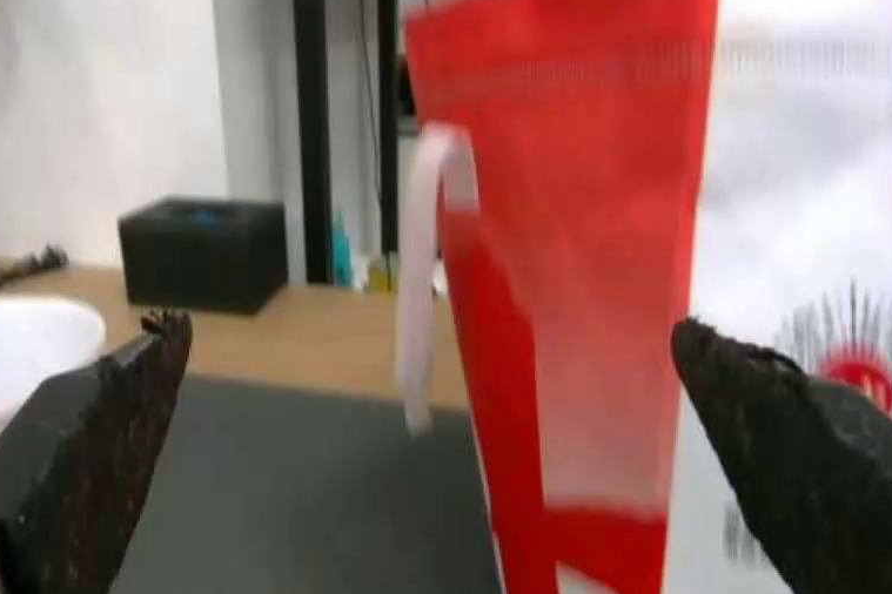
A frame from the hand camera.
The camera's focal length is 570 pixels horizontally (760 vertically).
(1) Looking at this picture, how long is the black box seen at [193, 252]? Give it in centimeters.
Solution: 22.6
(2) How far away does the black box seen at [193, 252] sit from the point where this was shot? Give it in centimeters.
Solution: 77.6
